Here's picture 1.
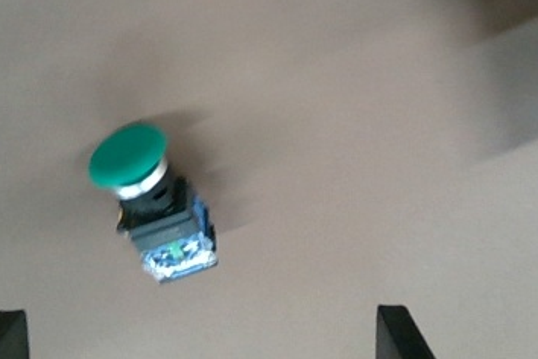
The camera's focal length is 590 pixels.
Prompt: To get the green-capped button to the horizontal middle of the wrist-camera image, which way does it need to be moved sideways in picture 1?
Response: right

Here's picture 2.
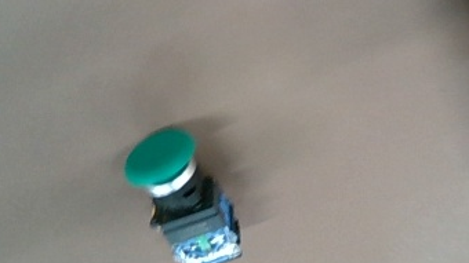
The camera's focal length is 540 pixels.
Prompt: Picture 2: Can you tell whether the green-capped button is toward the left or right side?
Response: left

